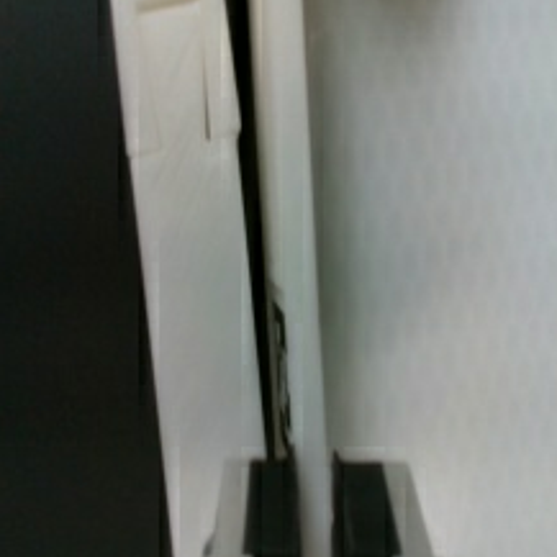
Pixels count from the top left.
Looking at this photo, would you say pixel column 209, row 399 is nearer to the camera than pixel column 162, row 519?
yes

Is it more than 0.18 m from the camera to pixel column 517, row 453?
no

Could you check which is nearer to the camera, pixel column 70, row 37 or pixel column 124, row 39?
pixel column 124, row 39

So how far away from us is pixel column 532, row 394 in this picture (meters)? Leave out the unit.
0.091

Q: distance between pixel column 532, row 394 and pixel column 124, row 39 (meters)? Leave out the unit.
0.096

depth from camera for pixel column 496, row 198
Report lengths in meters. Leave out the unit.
0.088

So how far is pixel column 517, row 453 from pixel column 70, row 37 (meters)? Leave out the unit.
0.119

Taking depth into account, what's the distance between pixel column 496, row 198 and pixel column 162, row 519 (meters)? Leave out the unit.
0.093

